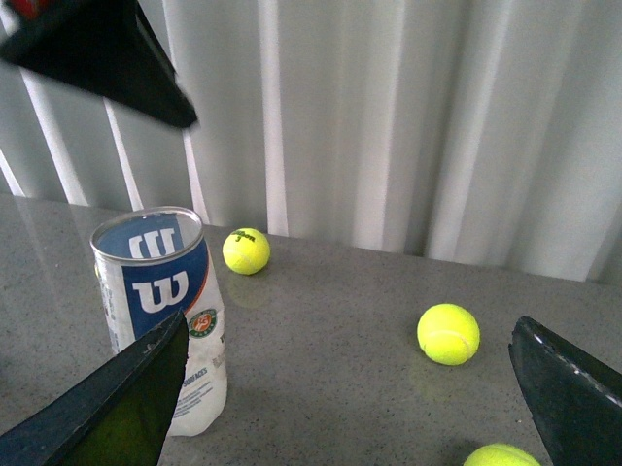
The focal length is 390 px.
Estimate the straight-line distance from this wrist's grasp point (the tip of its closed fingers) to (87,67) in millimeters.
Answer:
161

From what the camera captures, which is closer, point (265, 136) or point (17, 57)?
point (17, 57)

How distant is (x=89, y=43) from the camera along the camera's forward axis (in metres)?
0.164

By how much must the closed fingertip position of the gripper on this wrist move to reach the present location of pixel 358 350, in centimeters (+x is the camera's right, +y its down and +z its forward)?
(4.8, 11.3, 36.1)

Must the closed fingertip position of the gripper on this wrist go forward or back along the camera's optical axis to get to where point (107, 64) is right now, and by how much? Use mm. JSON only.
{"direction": "forward", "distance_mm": 72}

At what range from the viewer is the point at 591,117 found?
0.491m

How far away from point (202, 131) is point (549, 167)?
526mm

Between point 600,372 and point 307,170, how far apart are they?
0.574 m

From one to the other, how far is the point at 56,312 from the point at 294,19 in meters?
0.503

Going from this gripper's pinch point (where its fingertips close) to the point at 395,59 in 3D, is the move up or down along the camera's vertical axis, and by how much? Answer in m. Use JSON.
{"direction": "up", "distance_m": 0.253}

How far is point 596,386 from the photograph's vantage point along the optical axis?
0.073 meters

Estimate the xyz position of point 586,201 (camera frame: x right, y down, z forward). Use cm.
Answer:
(38.3, -5.1, 53.3)

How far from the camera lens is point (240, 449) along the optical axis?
1.165ft

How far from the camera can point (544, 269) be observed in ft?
2.003

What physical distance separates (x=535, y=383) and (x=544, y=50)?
0.513 metres

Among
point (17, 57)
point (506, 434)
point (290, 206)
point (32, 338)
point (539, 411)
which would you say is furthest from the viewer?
point (290, 206)

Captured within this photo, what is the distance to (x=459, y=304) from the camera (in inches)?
21.30

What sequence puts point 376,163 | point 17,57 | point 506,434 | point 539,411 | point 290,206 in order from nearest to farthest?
point 539,411 → point 17,57 → point 506,434 → point 376,163 → point 290,206

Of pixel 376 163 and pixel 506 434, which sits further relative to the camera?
pixel 376 163

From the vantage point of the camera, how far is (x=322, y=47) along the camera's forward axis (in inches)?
21.13

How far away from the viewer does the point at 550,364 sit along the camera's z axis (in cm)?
8.4

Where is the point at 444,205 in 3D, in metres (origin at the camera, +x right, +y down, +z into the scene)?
(0.205, -0.050, 0.594)

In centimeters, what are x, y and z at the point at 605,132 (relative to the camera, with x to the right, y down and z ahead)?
(37.4, -13.4, 48.7)

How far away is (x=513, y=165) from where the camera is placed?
0.547m

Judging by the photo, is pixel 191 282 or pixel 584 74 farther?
pixel 584 74

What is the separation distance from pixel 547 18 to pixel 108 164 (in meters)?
0.729

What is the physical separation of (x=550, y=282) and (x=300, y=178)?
1.384 feet
